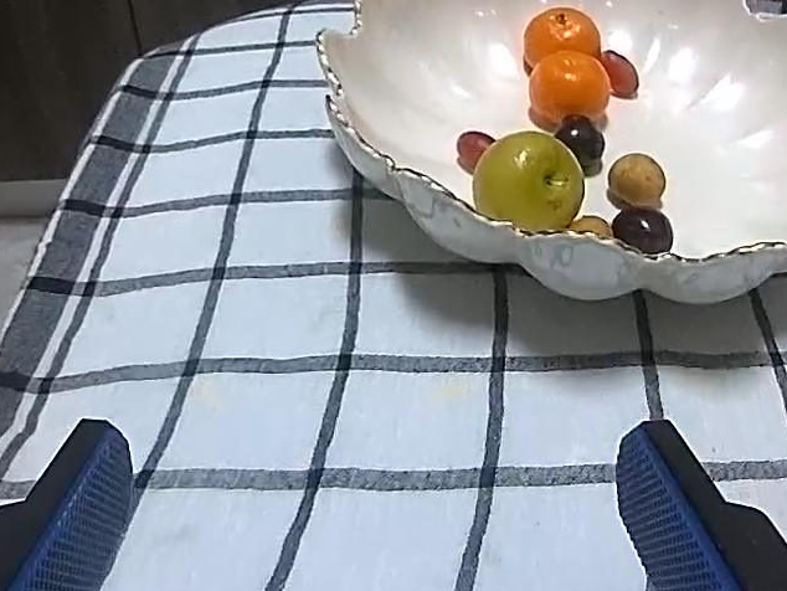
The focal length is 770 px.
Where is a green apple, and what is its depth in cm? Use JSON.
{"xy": [530, 176], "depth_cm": 30.5}
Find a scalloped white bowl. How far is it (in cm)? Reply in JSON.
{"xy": [765, 143], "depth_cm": 37.3}
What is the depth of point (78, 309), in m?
0.314
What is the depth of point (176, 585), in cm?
22.1
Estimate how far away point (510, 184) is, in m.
0.306
